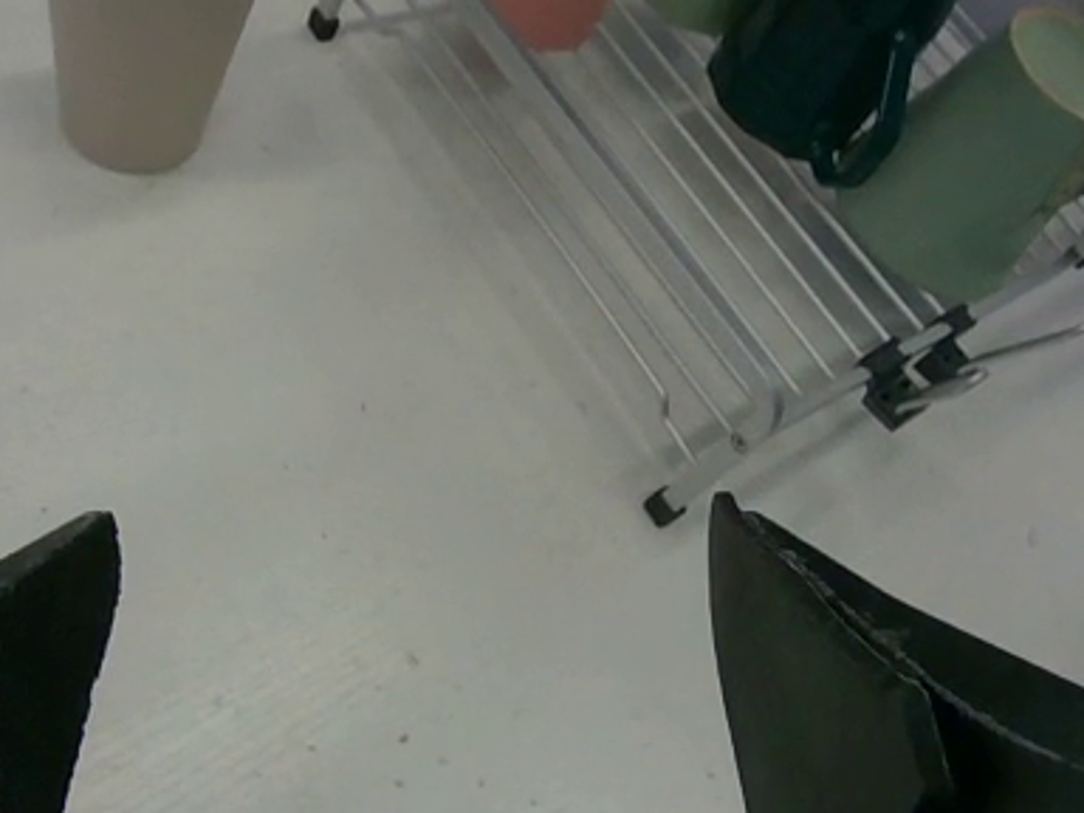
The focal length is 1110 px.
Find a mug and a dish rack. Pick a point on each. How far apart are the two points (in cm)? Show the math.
Mug: pixel (1020, 131), depth ≈ 47.7 cm
Dish rack: pixel (842, 334), depth ≈ 57.0 cm
Offset across the image ≈ 9.6 cm
Depth offset = 57.0 - 47.7 = 9.3 cm
Distance = √(offset across the image² + depth offset²) = √(9.6² + 9.3²) = 13.4 cm
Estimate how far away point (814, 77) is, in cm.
52.1
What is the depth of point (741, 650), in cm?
12.9
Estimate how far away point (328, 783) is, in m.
0.376
